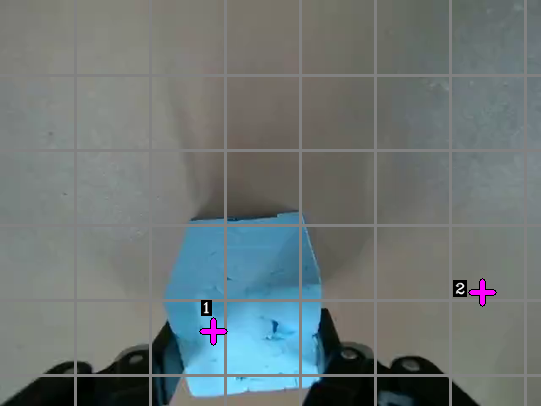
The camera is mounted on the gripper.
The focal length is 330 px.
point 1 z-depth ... 0.120 m
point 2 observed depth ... 0.196 m
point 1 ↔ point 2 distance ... 0.167 m
